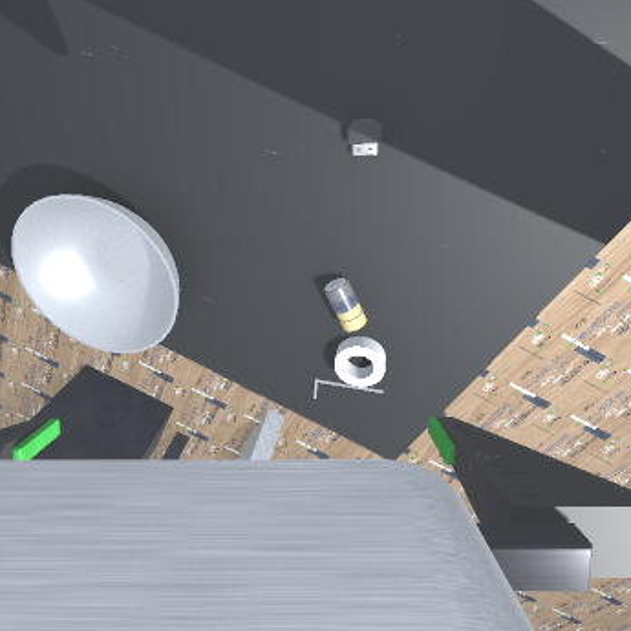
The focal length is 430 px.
From the viewpoint of this photo, the battery at [344, 304] is 43 centimeters away.
The hex key at [344, 386] and the plug at [364, 136] sit about 29 centimeters from each other.
distance from the battery at [344, 304] to the bowl at [96, 271] is roughly 29 centimeters
Relative to the camera, the surface at [196, 423] sits at a depth of 196 centimeters.
Of the hex key at [344, 386] and the plug at [364, 136], the more distant from the viewpoint is the hex key.
The camera is separated from the bowl at [96, 271] by 49 centimeters.
